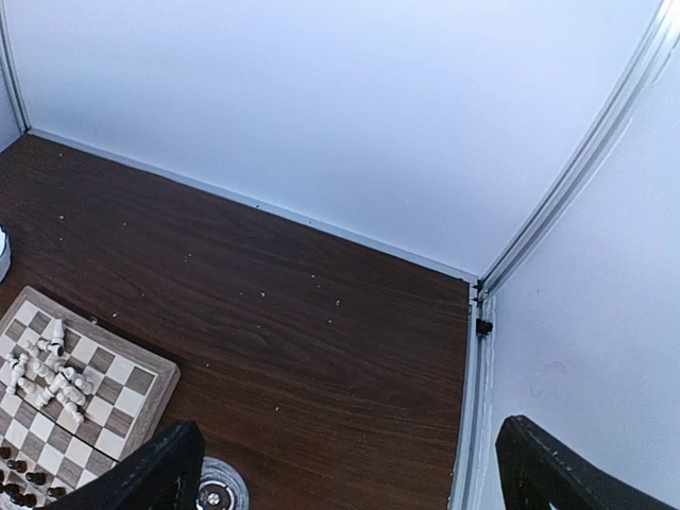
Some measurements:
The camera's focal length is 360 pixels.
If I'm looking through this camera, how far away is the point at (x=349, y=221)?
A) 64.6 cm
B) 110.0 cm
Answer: A
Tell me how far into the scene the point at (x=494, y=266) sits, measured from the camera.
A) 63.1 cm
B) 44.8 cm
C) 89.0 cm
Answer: A
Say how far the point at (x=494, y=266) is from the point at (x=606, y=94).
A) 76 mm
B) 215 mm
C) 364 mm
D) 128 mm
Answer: C
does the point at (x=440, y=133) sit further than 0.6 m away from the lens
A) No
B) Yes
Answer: A
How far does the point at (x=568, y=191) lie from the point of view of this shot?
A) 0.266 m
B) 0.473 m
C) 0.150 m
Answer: B
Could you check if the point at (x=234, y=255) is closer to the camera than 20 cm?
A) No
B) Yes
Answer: A
